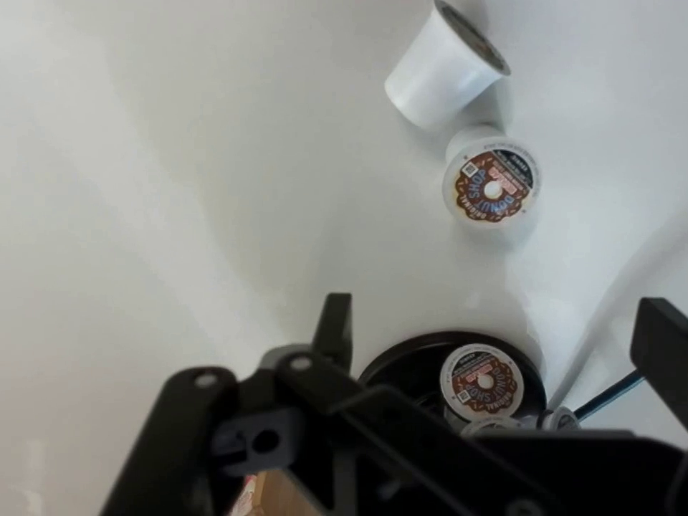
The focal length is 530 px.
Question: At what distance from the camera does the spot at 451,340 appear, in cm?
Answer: 35.7 centimeters, roughly.

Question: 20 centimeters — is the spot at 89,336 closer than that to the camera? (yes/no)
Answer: no

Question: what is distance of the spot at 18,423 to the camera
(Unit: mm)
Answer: About 442 millimeters.

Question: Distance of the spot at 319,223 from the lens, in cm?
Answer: About 32.8 centimeters.

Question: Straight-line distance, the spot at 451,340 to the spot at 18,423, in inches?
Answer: ~13.7 inches

